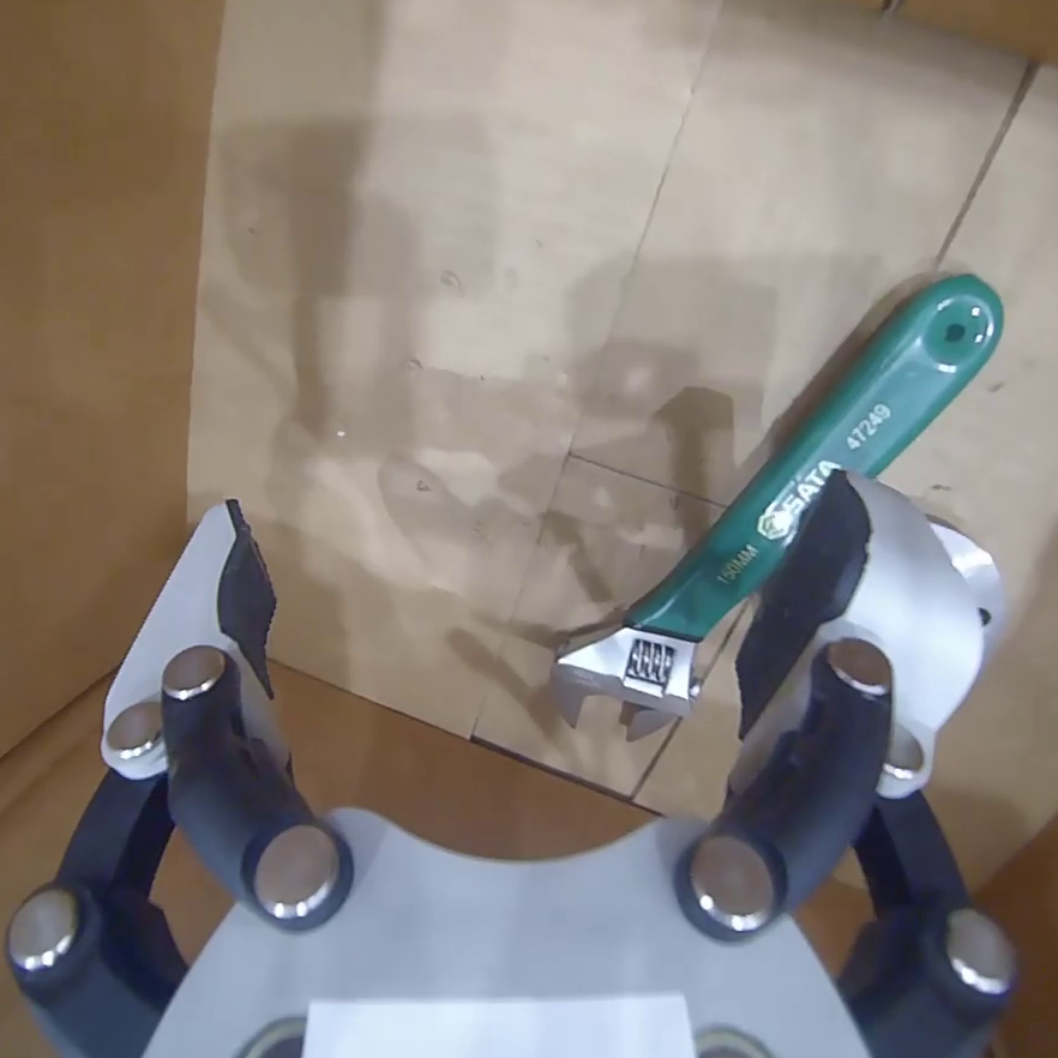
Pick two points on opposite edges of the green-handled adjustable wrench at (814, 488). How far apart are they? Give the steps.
True size ≈ 13.6 cm
Edges: (608, 695), (999, 303)
Apparent size = √((999 − 608)² + (695 − 303)²) = 554 px
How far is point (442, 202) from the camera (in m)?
0.136
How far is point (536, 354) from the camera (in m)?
0.144
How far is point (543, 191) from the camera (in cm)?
13.0
